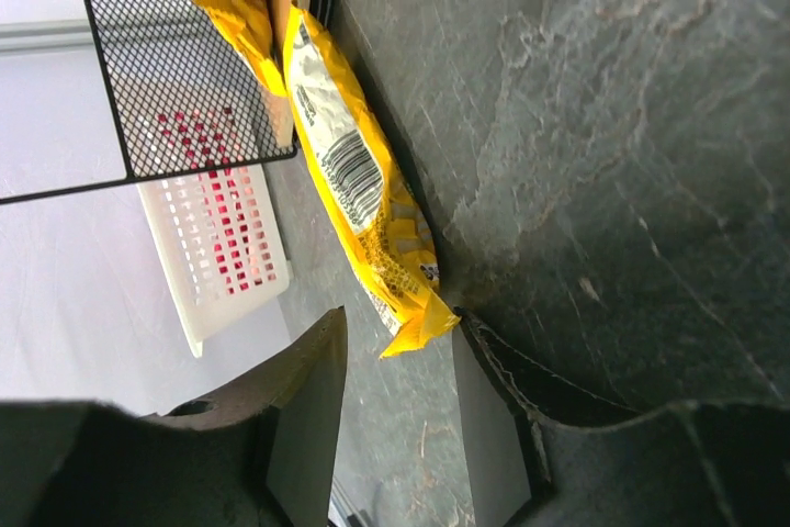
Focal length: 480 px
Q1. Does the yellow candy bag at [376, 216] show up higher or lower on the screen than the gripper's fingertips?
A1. higher

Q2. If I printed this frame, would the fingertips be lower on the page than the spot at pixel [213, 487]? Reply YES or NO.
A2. NO

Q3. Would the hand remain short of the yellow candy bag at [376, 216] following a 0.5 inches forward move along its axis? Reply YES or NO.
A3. YES

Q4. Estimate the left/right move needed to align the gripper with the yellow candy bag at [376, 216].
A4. 0.3 inches left

